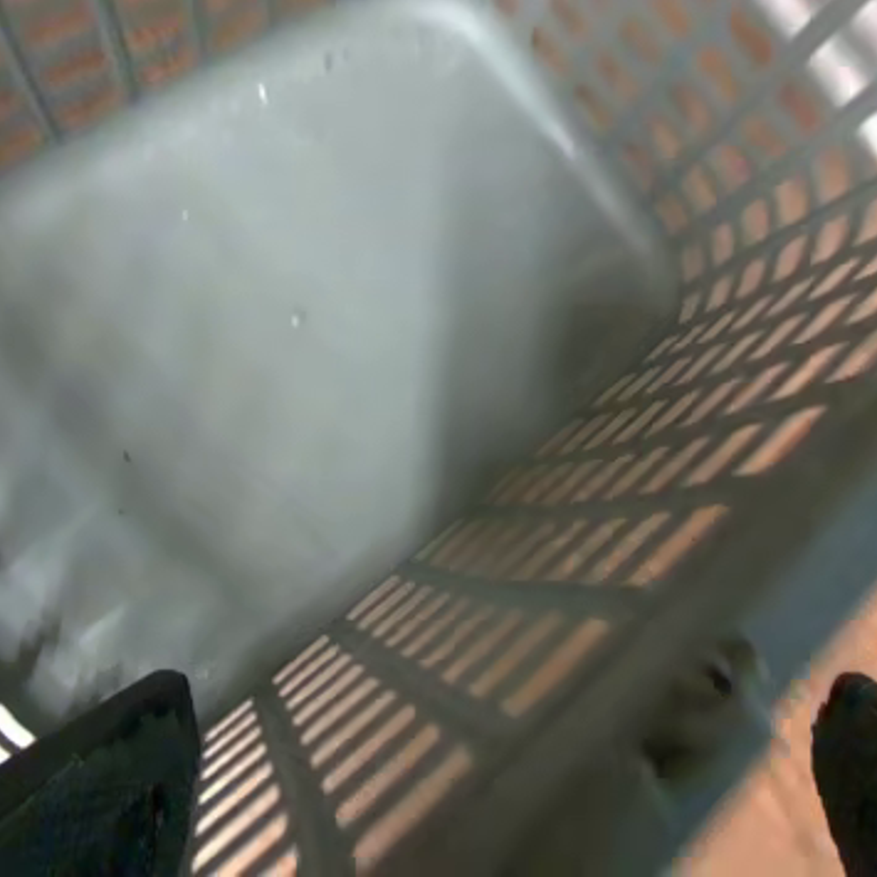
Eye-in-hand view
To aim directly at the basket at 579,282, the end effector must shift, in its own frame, down.
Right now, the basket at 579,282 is 34.0 centimeters from the gripper tips.
